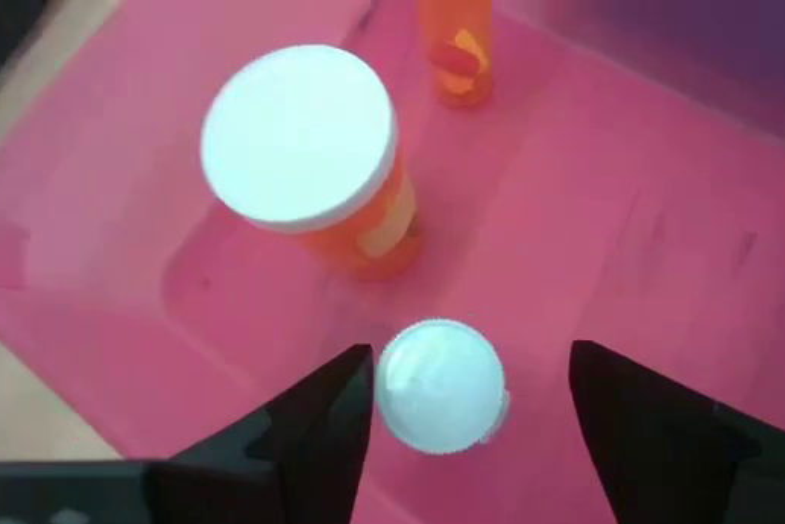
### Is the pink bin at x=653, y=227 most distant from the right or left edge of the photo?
left

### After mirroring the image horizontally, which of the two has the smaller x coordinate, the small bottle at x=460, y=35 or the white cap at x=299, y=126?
the small bottle

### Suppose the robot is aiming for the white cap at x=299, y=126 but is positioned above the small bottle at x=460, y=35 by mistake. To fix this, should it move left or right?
left

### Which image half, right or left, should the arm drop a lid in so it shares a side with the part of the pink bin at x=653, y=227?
right

